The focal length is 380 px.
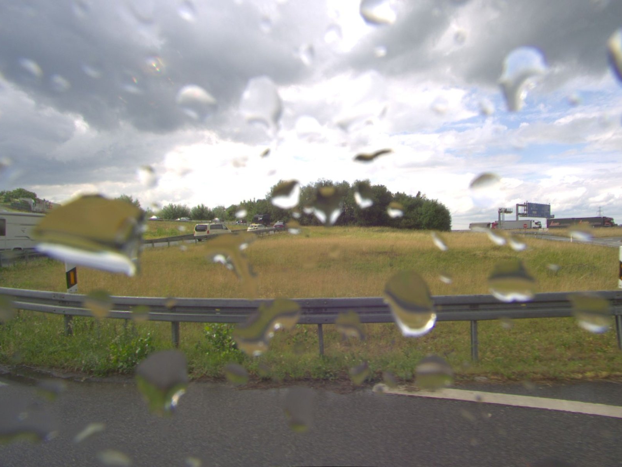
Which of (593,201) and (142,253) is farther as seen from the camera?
(142,253)

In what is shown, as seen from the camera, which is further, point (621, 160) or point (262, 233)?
point (262, 233)

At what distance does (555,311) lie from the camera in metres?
4.72

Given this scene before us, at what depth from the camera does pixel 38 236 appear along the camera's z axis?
24.9 meters

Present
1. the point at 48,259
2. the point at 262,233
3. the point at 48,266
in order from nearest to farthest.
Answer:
the point at 48,266, the point at 48,259, the point at 262,233

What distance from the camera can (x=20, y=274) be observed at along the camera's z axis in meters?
16.1

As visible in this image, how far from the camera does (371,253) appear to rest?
28818mm

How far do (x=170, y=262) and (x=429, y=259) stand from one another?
16608 mm

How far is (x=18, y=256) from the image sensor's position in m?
19.4

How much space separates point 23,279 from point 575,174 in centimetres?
1743

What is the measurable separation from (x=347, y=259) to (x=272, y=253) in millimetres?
5845

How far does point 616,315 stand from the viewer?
4.67 metres

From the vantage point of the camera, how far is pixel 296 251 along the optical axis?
3007 cm

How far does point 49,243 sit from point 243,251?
12378 mm

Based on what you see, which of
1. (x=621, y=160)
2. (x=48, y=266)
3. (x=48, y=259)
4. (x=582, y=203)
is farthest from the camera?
(x=48, y=259)

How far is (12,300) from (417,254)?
25095 mm

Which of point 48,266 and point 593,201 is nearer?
point 593,201

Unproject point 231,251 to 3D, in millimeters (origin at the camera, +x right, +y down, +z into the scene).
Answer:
(-6052, 1383, 29585)

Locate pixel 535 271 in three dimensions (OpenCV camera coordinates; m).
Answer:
(12.13, 1.98, 19.95)

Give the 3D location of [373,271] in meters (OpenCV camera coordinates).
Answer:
(3.60, 2.11, 21.87)

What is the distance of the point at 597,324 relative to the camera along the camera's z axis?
6531 millimetres

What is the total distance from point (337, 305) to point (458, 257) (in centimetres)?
1922

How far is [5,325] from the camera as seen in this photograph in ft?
21.5
